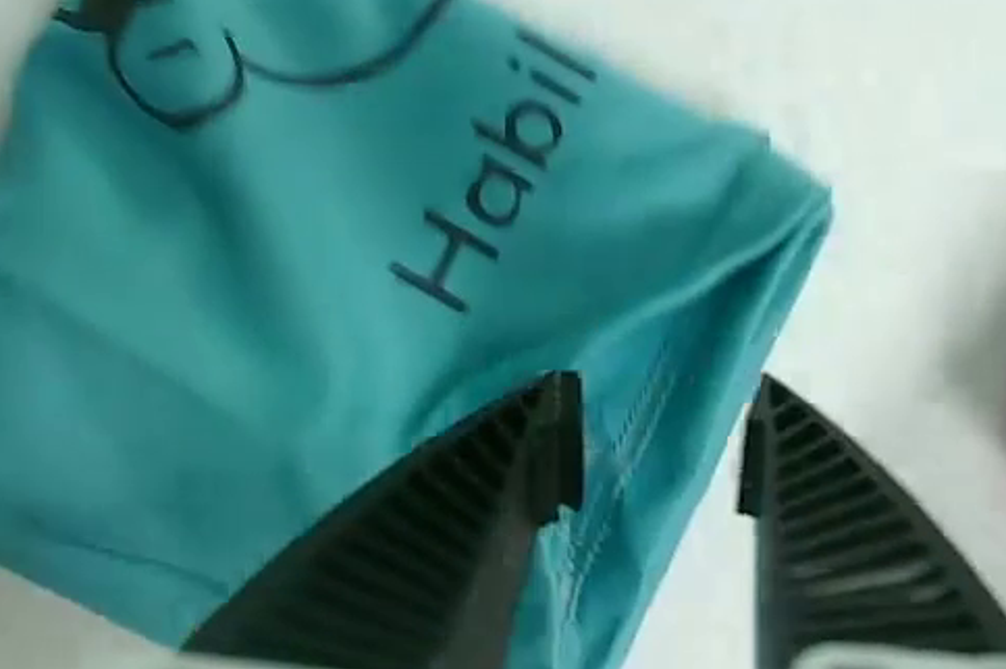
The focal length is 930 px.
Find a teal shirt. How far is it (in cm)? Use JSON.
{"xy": [364, 231], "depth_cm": 21.4}
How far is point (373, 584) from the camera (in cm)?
9.1
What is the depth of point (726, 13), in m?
0.234
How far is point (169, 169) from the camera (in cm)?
20.7
